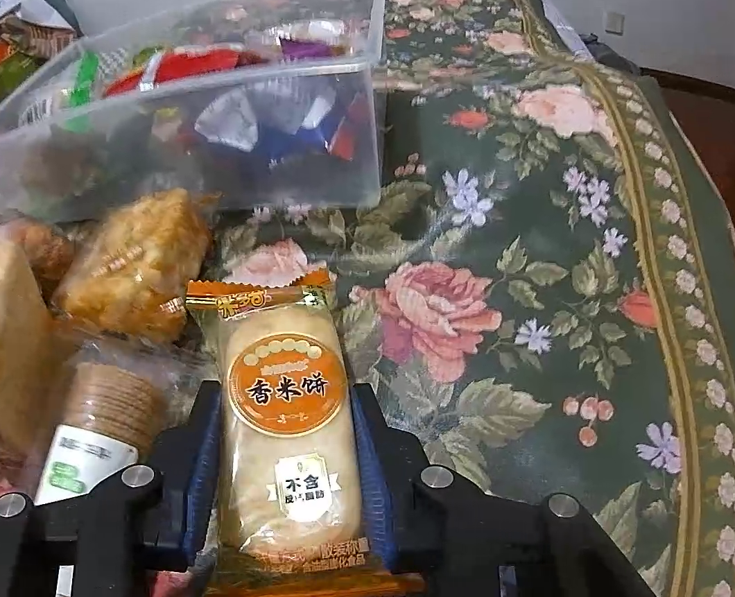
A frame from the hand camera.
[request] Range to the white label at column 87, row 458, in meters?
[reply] approx. 0.094 m
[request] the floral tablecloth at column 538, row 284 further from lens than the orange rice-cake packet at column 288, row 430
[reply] yes
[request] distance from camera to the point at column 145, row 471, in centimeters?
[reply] approx. 7.1 cm
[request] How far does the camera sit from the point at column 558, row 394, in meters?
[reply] approx. 0.129 m
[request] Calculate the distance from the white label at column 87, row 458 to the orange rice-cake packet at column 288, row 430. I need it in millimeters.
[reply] approx. 58 mm
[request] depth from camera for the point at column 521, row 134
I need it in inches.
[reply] approx. 7.5 in
